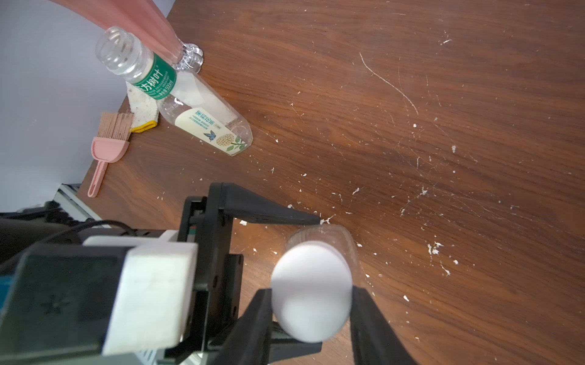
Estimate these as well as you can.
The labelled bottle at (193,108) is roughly 64 mm across.
